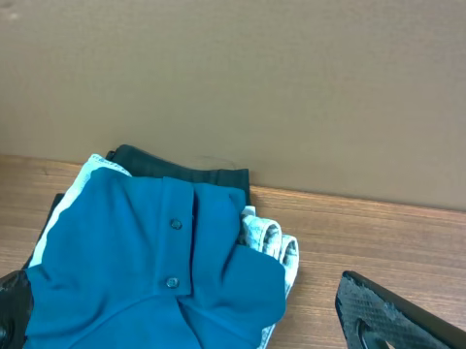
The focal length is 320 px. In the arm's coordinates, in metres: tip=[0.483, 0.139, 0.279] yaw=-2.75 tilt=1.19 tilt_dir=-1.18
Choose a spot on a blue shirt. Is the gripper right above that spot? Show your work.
Blue shirt: at (146, 279)
Where the gripper would land: below the image
Gap right in the image ≈ -0.036 m
Gap up in the image ≈ 0.081 m
Image right, in the arm's axes = (cos(yaw), sin(yaw)) = (cos(-2.75), sin(-2.75)) = (-0.924, -0.382)
Image up, in the arm's axes = (-sin(yaw), cos(yaw)) = (0.382, -0.924)
Move = gap right × image right + gap up × image up = -0.036 × (-0.924, -0.382) + 0.081 × (0.382, -0.924) = (0.064, -0.061) m
Target = tip + move = (0.483, 0.139) + (0.064, -0.061) = (0.547, 0.078) m
Length of the move = √(0.064² + (-0.061)²) = 0.088 m
Lined up (within 0.02 m)? 0.088 ≥ 0.02, so no
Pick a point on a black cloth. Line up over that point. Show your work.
Black cloth: at (142, 164)
Where the gripper would land: below the image
Gap right in the image ≈ -0.065 m
Gap up in the image ≈ 0.279 m
Image right, in the arm's axes = (cos(yaw), sin(yaw)) = (cos(-2.75), sin(-2.75)) = (-0.924, -0.382)
Image up, in the arm's axes = (-sin(yaw), cos(yaw)) = (0.382, -0.924)
Move = gap right × image right + gap up × image up = -0.065 × (-0.924, -0.382) + 0.279 × (0.382, -0.924) = (0.167, -0.233) m
Target = tip + move = (0.483, 0.139) + (0.167, -0.233) = (0.650, -0.094) m
Length of the move = √(0.167² + (-0.233)²) = 0.287 m
Lined up before moving (within 0.02 m)? 0.287 ≥ 0.02, so no
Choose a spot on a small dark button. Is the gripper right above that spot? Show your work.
Small dark button: at (177, 224)
Where the gripper would land: below the image
Gap right in the image ≈ -0.010 m
Gap up in the image ≈ 0.141 m
Image right, in the arm's axes = (cos(yaw), sin(yaw)) = (cos(-2.75), sin(-2.75)) = (-0.924, -0.382)
Image up, in the arm's axes = (-sin(yaw), cos(yaw)) = (0.382, -0.924)
Move = gap right × image right + gap up × image up = -0.010 × (-0.924, -0.382) + 0.141 × (0.382, -0.924) = (0.063, -0.126) m
Target = tip + move = (0.483, 0.139) + (0.063, -0.126) = (0.546, 0.013) m
Length of the move = √(0.063² + (-0.126)²) = 0.141 m
Lined up (within 0.02 m)? 0.141 ≥ 0.02, so no
